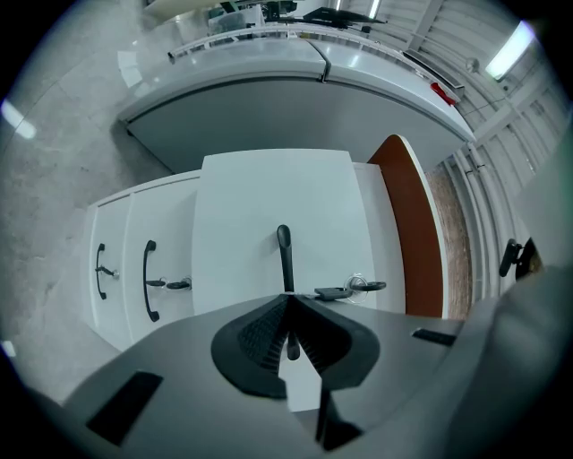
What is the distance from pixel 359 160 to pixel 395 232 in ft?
1.85

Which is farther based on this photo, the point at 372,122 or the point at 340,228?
the point at 372,122

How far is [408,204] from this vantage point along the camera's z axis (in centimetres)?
14.6

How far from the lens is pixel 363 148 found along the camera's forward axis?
502 millimetres

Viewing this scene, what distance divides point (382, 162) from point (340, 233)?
0.510ft

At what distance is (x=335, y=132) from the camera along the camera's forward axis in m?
0.43

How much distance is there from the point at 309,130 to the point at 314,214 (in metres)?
0.44

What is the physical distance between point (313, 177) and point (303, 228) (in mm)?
57

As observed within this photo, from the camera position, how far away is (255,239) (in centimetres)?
13.1

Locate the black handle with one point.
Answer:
(284, 255)

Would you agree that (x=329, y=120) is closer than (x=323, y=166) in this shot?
No

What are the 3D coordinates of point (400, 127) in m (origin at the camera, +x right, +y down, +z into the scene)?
(0.425, -0.372, 0.358)

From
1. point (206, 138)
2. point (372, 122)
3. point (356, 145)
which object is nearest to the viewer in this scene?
point (372, 122)

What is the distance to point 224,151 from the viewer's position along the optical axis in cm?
49.0

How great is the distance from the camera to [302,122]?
15.39 inches

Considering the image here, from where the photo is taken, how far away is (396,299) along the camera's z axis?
0.14 m

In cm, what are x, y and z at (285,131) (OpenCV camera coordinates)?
(-1.4, -33.5, 42.6)

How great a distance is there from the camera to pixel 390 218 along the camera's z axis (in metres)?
0.17
